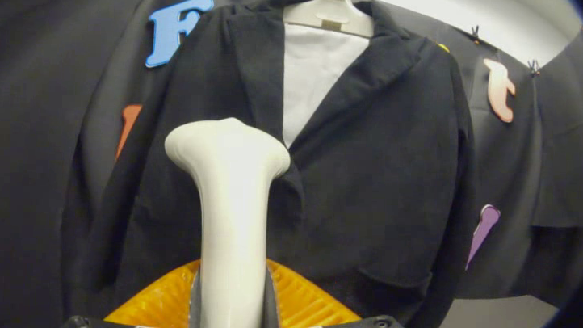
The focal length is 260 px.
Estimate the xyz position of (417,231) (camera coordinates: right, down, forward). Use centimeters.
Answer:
(13.7, 8.0, 24.2)

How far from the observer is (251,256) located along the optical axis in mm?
116

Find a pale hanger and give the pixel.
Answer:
(329, 16)

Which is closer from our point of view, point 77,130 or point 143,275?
point 143,275

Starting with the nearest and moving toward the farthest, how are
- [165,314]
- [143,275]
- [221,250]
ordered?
[165,314], [221,250], [143,275]

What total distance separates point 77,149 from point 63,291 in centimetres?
59.7

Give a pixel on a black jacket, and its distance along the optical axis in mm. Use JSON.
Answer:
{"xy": [375, 178], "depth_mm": 249}

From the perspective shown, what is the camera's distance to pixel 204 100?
26.3cm

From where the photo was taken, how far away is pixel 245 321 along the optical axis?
91 mm

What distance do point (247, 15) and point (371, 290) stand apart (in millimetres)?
389

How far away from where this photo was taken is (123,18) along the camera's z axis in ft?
2.20

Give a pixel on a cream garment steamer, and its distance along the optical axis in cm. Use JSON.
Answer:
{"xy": [228, 218], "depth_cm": 12.3}

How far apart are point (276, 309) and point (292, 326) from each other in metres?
0.01

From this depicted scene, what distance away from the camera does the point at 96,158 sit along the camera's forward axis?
0.64 m

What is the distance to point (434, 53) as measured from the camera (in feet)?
0.98

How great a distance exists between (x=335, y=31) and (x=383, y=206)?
0.858 feet

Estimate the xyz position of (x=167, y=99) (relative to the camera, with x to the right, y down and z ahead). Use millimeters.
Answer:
(-145, -89, 276)

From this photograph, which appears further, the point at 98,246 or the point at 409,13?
the point at 409,13

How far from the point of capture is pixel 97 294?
0.735 ft

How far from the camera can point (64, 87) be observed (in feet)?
1.70
